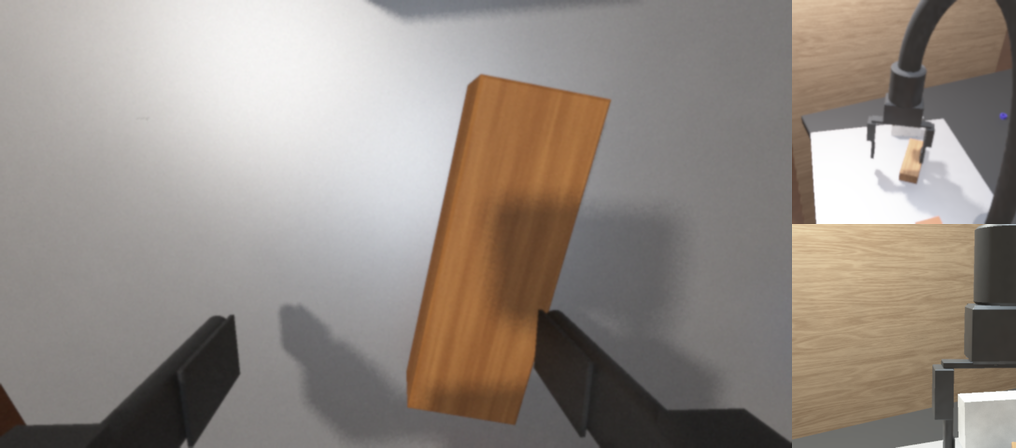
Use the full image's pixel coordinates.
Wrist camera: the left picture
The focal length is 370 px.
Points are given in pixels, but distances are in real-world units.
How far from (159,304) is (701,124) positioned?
0.818ft

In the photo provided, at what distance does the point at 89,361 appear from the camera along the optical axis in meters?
0.18

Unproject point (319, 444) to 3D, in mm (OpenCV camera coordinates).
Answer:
(-39, 111, 187)

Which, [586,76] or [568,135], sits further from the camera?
[586,76]

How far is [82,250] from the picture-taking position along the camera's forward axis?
165 mm

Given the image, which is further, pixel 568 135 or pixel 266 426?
pixel 266 426

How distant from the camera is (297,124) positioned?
0.15 metres

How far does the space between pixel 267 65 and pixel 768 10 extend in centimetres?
19.8

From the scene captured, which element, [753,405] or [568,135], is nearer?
[568,135]

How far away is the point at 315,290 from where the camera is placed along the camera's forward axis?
16.9 centimetres

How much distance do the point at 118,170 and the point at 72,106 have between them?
0.03 m

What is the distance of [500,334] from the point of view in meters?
0.14

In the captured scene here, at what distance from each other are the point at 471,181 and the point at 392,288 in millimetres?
65

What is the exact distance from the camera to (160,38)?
0.15 metres

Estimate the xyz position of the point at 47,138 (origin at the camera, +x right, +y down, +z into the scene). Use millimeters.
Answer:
(-147, -36, 155)

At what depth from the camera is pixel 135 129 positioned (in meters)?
0.15

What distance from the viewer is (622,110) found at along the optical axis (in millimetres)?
151

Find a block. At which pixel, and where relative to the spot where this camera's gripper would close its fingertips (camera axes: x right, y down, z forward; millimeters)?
[500, 243], offset (41, -35, 2)
